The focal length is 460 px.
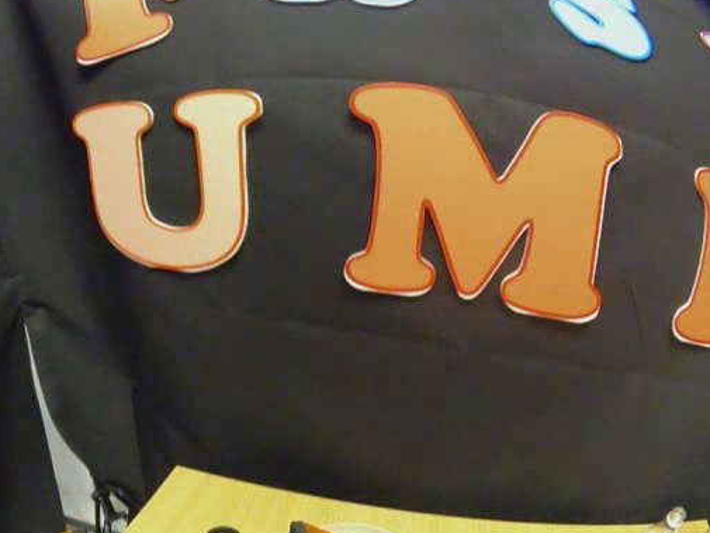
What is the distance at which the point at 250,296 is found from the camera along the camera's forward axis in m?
0.656

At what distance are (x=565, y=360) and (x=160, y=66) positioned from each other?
2.522 feet

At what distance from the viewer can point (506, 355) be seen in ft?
2.033

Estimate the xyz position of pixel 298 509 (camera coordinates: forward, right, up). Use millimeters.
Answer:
(627, -63, -438)

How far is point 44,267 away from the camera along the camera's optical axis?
761mm

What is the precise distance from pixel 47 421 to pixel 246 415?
0.587m

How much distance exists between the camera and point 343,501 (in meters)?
0.717

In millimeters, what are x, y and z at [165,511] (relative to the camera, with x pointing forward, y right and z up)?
(556, -270, -434)

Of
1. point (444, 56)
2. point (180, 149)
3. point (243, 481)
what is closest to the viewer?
point (444, 56)

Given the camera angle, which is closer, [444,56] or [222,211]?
[444,56]

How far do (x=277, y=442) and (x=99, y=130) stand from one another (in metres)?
0.680

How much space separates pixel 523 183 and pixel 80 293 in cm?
82.2

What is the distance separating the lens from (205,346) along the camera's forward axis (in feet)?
2.280

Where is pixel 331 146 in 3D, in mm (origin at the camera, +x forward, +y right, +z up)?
(582, -21, 178)

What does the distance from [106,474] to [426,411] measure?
85.0 centimetres

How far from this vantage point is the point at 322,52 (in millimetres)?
558

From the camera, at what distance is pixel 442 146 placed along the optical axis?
0.558m

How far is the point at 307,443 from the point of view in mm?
701

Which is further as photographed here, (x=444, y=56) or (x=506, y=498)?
(x=506, y=498)

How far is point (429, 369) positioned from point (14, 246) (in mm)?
834

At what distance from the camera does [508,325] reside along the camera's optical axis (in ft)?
2.002

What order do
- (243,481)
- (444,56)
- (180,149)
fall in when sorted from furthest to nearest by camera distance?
1. (243,481)
2. (180,149)
3. (444,56)
